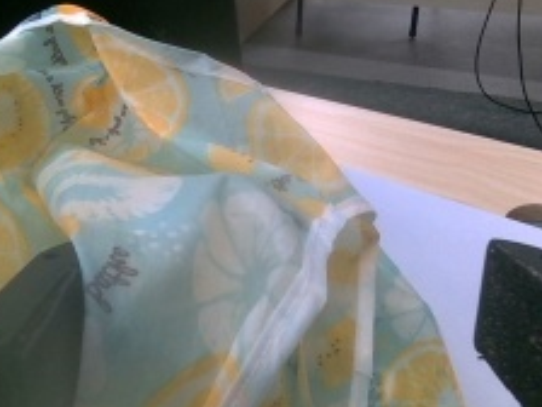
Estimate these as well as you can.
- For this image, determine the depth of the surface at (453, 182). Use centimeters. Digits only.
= 44.0
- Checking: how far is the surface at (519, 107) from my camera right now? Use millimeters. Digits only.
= 1517
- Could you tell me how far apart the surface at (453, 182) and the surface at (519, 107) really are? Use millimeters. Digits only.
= 1230
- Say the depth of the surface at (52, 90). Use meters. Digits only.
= 0.186
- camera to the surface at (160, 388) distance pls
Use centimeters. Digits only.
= 11.2
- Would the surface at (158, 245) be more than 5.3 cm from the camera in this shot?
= yes
